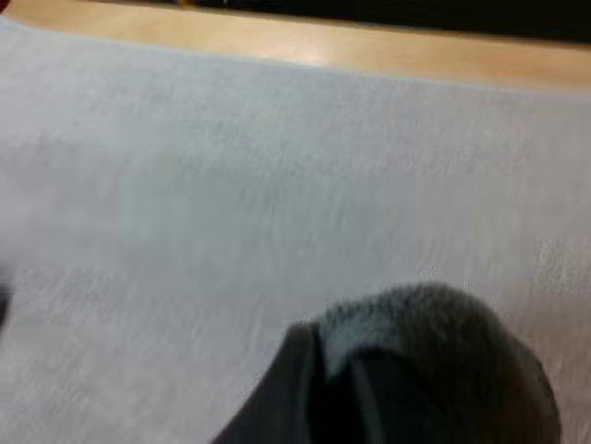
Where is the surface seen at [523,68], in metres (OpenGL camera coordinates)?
(0.201, 0.147, -0.515)

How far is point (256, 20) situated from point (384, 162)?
0.766 ft

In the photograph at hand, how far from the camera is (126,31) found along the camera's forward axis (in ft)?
2.148

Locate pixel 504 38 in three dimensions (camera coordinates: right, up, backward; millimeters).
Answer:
(191, 181, -534)

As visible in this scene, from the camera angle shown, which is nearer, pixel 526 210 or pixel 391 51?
pixel 526 210

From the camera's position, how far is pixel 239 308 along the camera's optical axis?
0.482 meters

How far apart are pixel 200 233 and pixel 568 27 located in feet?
1.276

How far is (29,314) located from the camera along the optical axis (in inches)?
20.74

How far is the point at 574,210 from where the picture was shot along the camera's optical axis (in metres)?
0.451

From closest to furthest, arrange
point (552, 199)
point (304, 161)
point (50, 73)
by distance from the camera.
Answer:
point (552, 199), point (304, 161), point (50, 73)

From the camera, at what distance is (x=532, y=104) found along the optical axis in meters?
0.498

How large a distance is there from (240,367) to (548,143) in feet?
1.047

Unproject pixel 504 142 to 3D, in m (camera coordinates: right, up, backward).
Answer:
(0.175, 0.076, -0.489)

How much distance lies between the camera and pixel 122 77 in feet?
2.054

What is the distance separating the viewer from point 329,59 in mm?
570

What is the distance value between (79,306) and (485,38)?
454mm

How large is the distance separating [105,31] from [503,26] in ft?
1.445

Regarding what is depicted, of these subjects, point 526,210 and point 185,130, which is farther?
point 185,130

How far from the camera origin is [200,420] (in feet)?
1.475

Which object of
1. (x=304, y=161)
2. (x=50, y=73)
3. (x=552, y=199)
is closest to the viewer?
(x=552, y=199)

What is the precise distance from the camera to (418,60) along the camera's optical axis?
1.788ft

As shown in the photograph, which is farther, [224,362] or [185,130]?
[185,130]

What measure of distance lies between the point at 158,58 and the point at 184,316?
30.2cm
